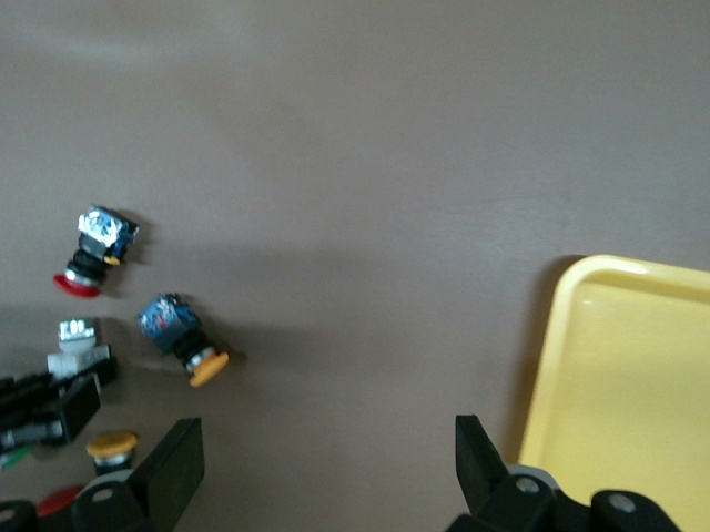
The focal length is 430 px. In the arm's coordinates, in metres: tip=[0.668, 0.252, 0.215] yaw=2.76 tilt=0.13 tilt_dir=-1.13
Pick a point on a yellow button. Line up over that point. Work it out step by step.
Yellow button: pixel (211, 366)
Where the gripper would land: (367, 328)
Gap right in the image: about -0.130 m
Gap up in the image: about -0.026 m
Image right, in the arm's axes = (cos(yaw), sin(yaw)) = (cos(2.76), sin(2.76)) = (-0.928, 0.372)
Image up, in the arm's axes = (-sin(yaw), cos(yaw)) = (-0.372, -0.928)
Move = gap right * image right + gap up * image up = -0.130 * (-0.928, 0.372) + (-0.026) * (-0.372, -0.928) = (0.130, -0.024) m
New position = tip + move = (0.668, 0.252) + (0.130, -0.024) = (0.798, 0.228) m
Length of the move = sqrt(0.130^2 + (-0.024)^2) = 0.132 m
Lined up already (within 0.02 m)? 0.132 >= 0.02, so no
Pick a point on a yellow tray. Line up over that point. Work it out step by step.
Yellow tray: pixel (619, 416)
Where the gripper would land: (367, 328)
Gap right in the image: about 0.215 m
Gap up in the image: about -0.076 m
Image right, in the arm's axes = (cos(yaw), sin(yaw)) = (cos(2.76), sin(2.76)) = (-0.928, 0.372)
Image up, in the arm's axes = (-sin(yaw), cos(yaw)) = (-0.372, -0.928)
Move = gap right * image right + gap up * image up = 0.215 * (-0.928, 0.372) + (-0.076) * (-0.372, -0.928) = (-0.171, 0.151) m
New position = tip + move = (0.668, 0.252) + (-0.171, 0.151) = (0.497, 0.403) m
Length of the move = sqrt((-0.171)^2 + 0.151^2) = 0.228 m
Lined up already (within 0.02 m)? 0.228 >= 0.02, so no
